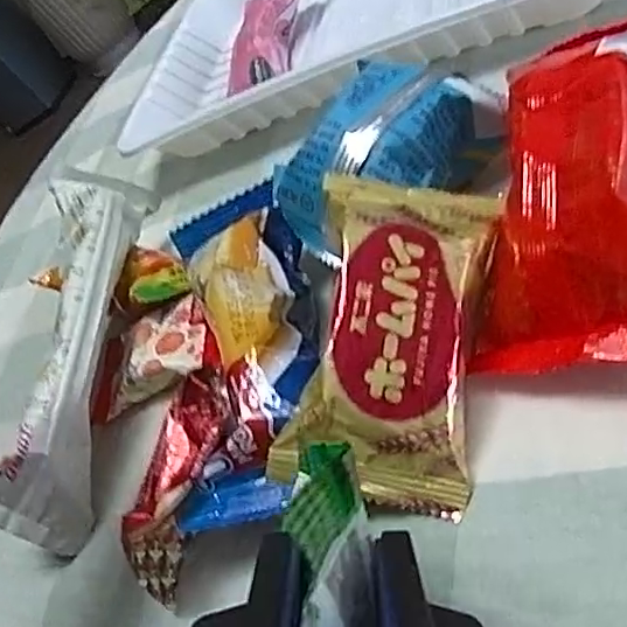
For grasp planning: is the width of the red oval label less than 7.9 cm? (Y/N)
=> Y
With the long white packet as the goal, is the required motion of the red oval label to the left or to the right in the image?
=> Left
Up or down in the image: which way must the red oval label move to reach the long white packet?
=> Down
